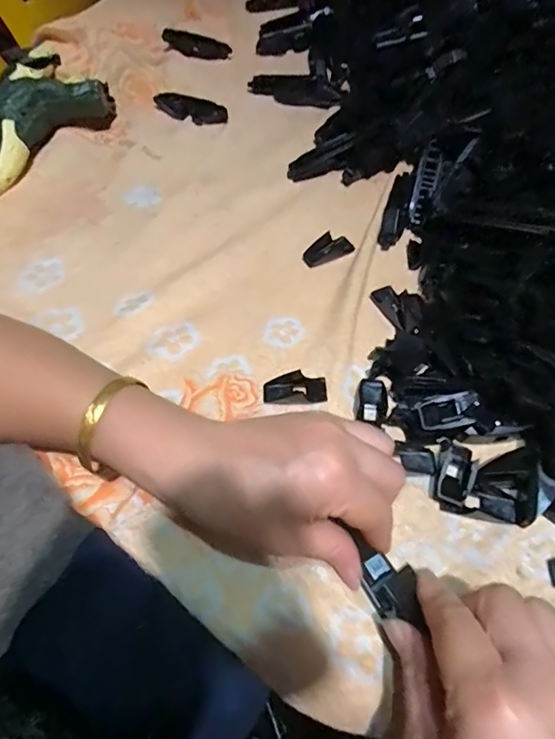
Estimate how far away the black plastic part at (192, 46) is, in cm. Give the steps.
Endpoints: (162, 38), (231, 54)
True size ≈ 9.0 cm
Size in pixels = √((231 − 162)² + (54 − 38)²) = 71 px
Focal length ≈ 450 px
Distance = focal length × true size / size in pixels = 450 × 9.0 / 71 = 57.0 cm
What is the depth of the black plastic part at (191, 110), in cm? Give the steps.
Endpoints: (153, 101), (228, 118)
True size ≈ 8.3 cm
Size in pixels = √((228 − 153)² + (118 − 101)²) = 77 px
Distance = focal length × true size / size in pixels = 450 × 8.3 / 77 = 48.5 cm
